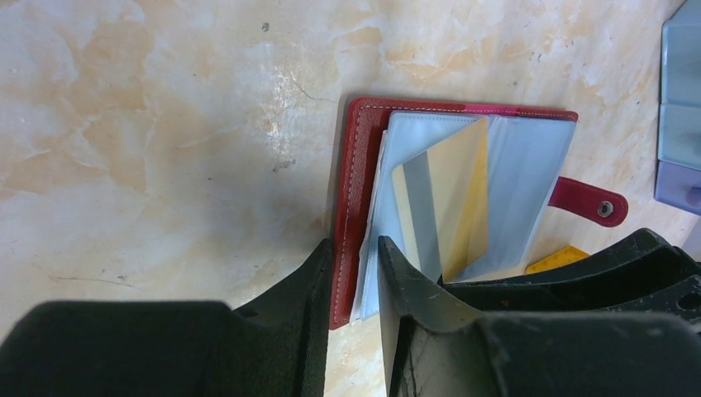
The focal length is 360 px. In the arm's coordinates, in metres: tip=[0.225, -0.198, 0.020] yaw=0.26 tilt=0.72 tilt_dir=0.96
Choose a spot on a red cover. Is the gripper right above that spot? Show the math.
Red cover: pixel (578, 198)
Going straight down, the gripper lands at: (350, 240)
Offset right in the picture ≈ 0.157 m
Offset up in the picture ≈ -0.012 m (as if seen from straight overhead; perspective puts the point's pixel above the landing spot)
Picture right, in the arm's axes = (cos(yaw), sin(yaw)) = (cos(0.26), sin(0.26)) = (0.966, 0.257)
Picture up, in the arm's axes = (-sin(yaw), cos(yaw)) = (-0.257, 0.966)
Move = offset right · picture right + offset up · picture up = 0.157 · (0.966, 0.257) + (-0.012) · (-0.257, 0.966) = (0.155, 0.029) m
Target = tip + move = (0.225, -0.198) + (0.155, 0.029) = (0.380, -0.169) m
Distance to move = √(0.155² + 0.029²) = 0.158 m
Lined up (within 0.02 m)? 0.158 ≥ 0.02, so no
